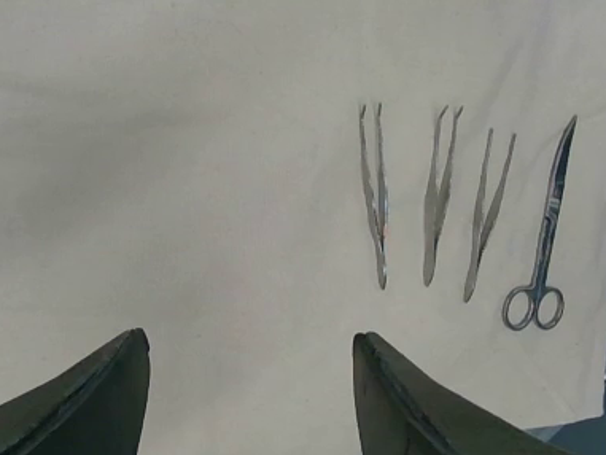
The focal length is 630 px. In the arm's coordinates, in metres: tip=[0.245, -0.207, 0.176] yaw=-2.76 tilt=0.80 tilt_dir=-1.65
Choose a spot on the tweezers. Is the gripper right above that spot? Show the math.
Tweezers: at (436, 194)
Going straight down, the gripper lands at: (130, 249)
Offset right in the picture ~ 0.172 m
Offset up in the picture ~ 0.021 m
Picture right, in the arm's axes = (cos(yaw), sin(yaw)) = (cos(-2.76), sin(-2.76)) = (-0.928, -0.372)
Picture up, in the arm's axes = (-sin(yaw), cos(yaw)) = (0.372, -0.928)
Move = offset right * picture right + offset up * picture up = 0.172 * (-0.928, -0.372) + 0.021 * (0.372, -0.928) = (-0.152, -0.083) m
Goal = tip + move = (0.245, -0.207) + (-0.152, -0.083) = (0.093, -0.290) m
Distance to move = sqrt((-0.152)**2 + (-0.083)**2) = 0.173 m
Lined up (within 0.02 m)? 0.173 >= 0.02, so no
